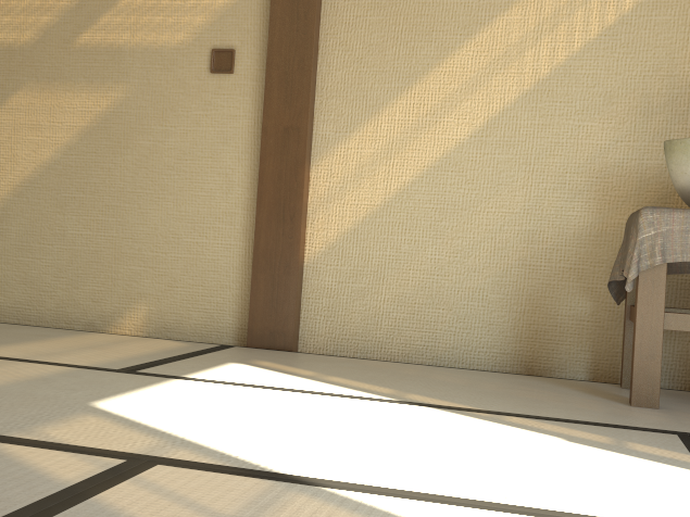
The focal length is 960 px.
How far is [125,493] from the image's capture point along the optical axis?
1482mm

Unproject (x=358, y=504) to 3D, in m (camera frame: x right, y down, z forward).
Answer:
(0.02, 0.39, 1.54)

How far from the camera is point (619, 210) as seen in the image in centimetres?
356

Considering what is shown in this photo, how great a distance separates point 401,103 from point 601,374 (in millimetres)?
1247

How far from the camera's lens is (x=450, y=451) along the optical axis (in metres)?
2.02

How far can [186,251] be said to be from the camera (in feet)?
12.9

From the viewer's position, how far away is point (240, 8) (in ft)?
12.7

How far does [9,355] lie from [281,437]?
132 cm

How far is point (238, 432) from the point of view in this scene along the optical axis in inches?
80.1

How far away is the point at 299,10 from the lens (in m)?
3.74

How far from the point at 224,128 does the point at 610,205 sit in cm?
152

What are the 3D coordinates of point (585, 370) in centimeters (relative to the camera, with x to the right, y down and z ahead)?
(87, 41, 358)

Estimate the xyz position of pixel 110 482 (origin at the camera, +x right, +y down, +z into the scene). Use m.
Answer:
(-0.38, 0.36, 1.54)

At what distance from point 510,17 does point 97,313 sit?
6.71ft

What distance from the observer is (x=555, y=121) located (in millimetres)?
3607

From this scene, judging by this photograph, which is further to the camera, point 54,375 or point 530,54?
point 530,54

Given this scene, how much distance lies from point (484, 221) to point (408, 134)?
44 cm

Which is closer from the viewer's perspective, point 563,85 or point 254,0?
point 563,85

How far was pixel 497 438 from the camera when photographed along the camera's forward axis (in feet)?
7.27

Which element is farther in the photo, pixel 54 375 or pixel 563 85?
pixel 563 85

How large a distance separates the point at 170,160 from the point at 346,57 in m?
0.84

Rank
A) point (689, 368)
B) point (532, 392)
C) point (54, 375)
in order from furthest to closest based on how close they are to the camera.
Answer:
point (689, 368) > point (532, 392) > point (54, 375)

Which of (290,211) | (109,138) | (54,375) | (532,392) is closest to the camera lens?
(54,375)
